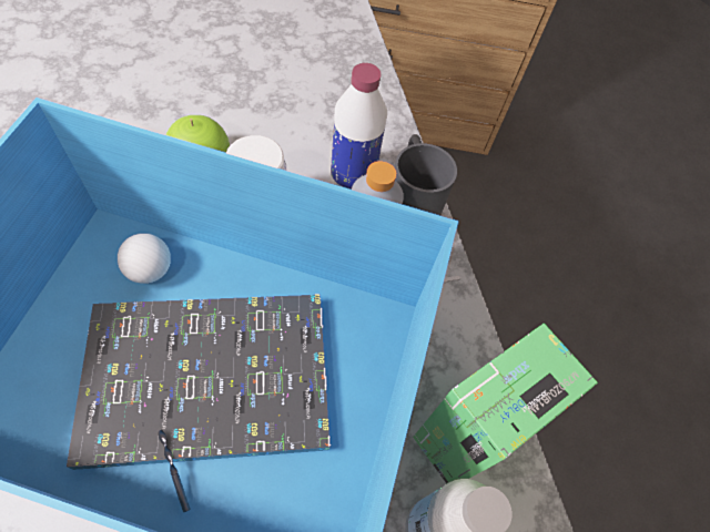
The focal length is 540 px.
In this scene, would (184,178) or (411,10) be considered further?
(411,10)

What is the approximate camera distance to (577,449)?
1.37 meters

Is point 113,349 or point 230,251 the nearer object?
point 113,349

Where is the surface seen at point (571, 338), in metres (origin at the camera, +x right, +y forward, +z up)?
(0.613, 1.526, -0.206)

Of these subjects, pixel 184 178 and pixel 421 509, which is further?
pixel 184 178

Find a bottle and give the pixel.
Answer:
(357,126)

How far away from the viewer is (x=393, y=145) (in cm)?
73.1

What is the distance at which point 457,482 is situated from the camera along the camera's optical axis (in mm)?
405

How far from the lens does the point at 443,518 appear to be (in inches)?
15.21

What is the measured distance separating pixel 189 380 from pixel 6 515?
0.618ft

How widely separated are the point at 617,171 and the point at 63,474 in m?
1.87

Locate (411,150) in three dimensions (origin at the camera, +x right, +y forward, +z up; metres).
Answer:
(0.066, 0.635, 0.137)

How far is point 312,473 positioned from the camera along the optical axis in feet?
1.68

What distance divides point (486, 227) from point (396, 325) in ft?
3.83

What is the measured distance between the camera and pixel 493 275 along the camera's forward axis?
5.270 feet

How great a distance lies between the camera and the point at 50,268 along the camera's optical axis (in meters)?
0.58

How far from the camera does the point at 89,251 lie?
608 mm

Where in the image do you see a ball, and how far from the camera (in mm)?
(143, 258), 555 mm

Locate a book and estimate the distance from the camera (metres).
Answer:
(201,381), 0.530 metres

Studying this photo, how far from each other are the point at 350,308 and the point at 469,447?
0.22 m
